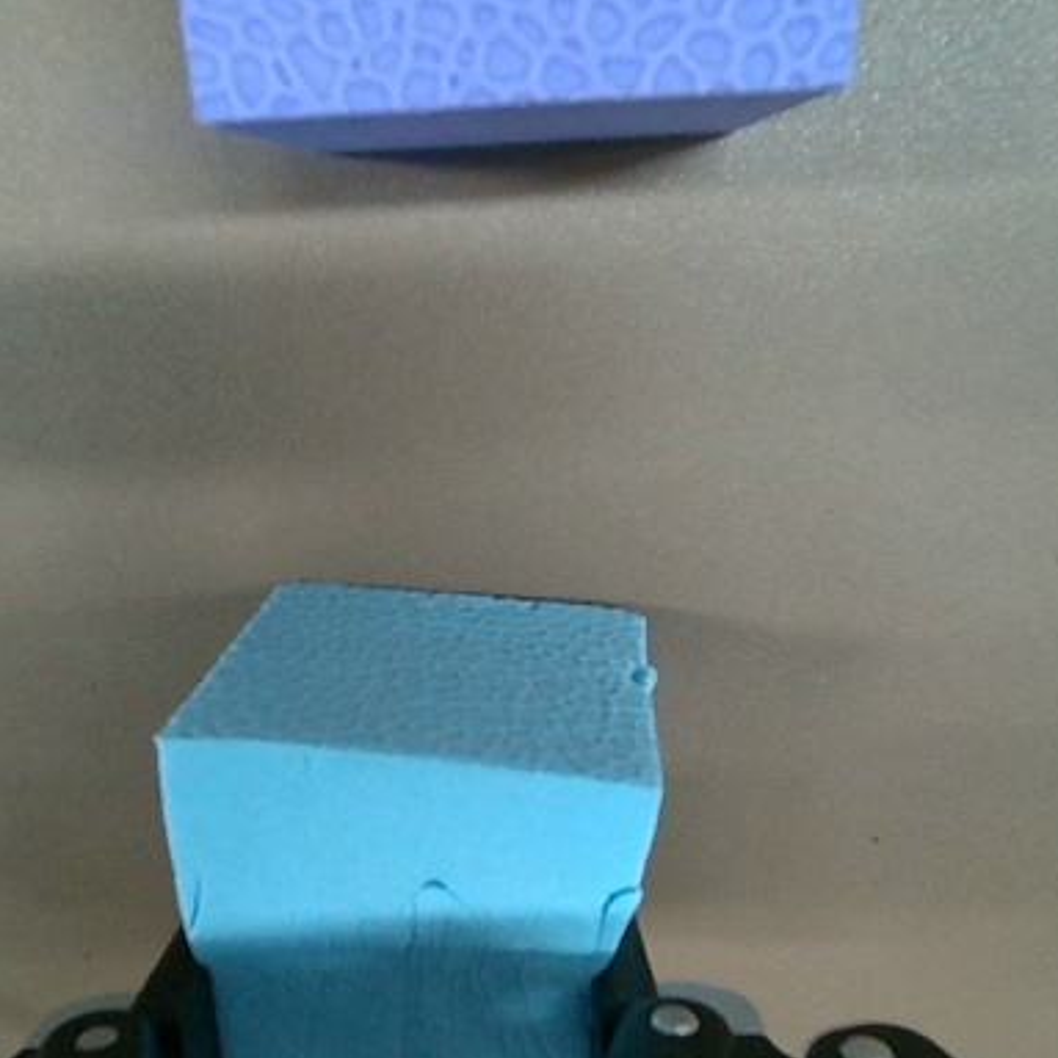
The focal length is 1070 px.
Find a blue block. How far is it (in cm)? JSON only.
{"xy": [412, 763], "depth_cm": 12.3}
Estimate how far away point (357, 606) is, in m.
0.158
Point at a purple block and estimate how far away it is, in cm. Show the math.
Pixel: (509, 26)
Edge pixels: (183, 42), (857, 42)
Size in pixels = 857 − 183 = 674 px
Real size ≈ 5.3 cm
Depth = focal length × real size ÷ size in pixels = 1070 × 5.3 ÷ 674 = 8.4 cm
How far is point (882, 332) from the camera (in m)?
0.148
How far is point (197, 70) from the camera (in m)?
0.084
